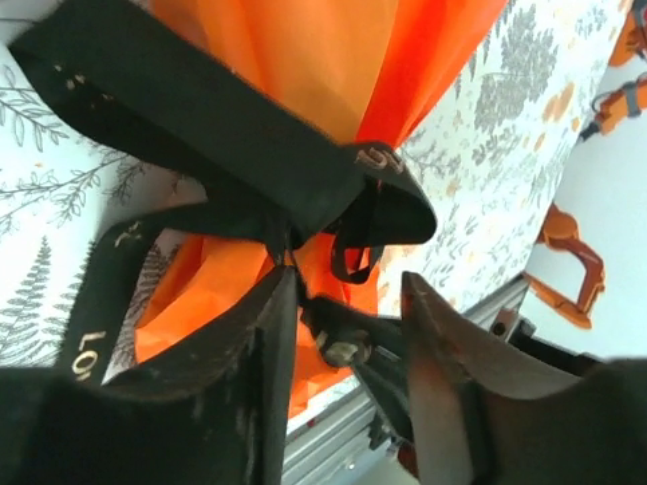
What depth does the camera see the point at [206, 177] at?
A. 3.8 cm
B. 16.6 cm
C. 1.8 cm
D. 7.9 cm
B
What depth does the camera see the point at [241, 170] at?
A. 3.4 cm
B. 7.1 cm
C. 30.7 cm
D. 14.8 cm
D
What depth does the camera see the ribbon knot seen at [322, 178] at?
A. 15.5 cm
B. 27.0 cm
A
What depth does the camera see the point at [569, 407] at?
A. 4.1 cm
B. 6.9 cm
A
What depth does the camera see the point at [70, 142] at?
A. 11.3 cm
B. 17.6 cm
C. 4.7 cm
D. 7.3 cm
B
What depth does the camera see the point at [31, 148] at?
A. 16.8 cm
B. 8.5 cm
A
